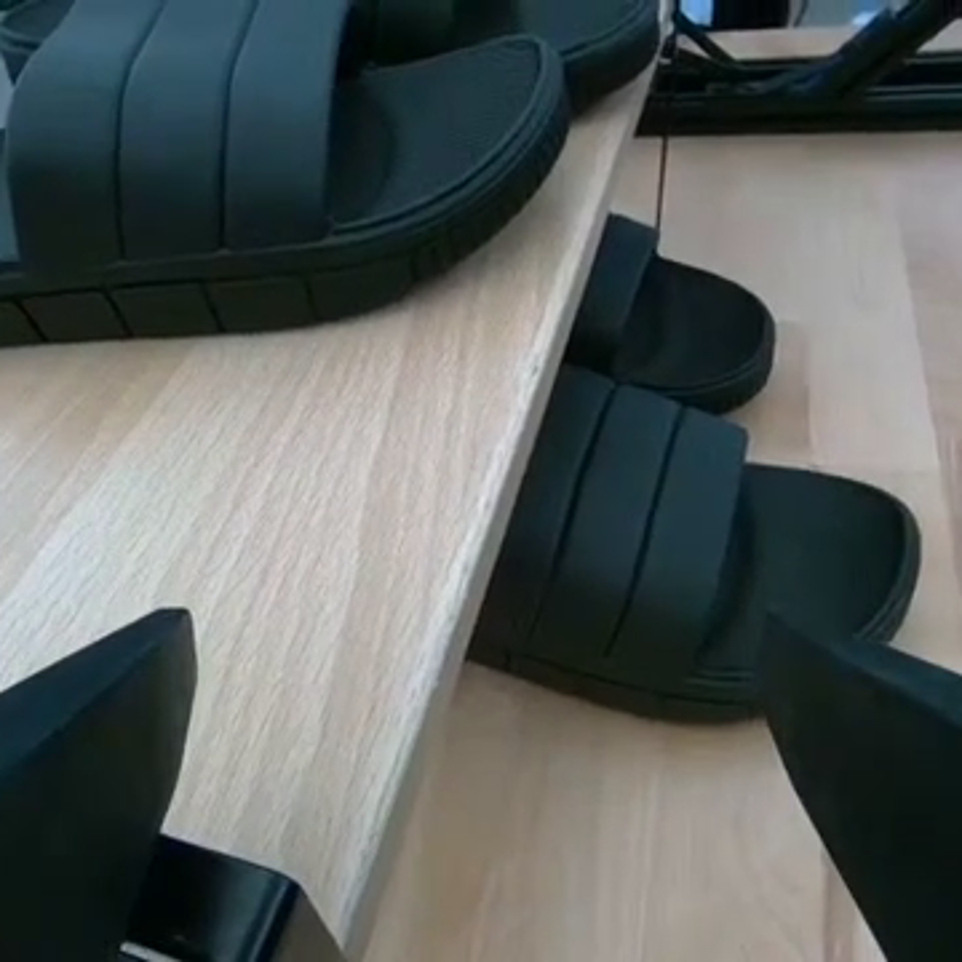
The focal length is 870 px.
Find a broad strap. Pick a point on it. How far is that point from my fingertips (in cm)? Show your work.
Where the fingertips would meet: at (470, 642), depth ≈ 11.0 cm
Broad strap: at (172, 105), depth ≈ 19.8 cm
Ahead = object depth - fingertip depth = 19.8 - 11.0 = 8.8 cm
Right of the fingertips ≈ -6.0 cm
Down from the fingertips ≈ -10.7 cm
Distance = √(ahead² + right² + down²) = √(8.8² + (-6.0)² + (-10.7)²) = 15.1 cm
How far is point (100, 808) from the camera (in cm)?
8.1
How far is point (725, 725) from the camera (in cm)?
25.9
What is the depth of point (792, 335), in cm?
36.3
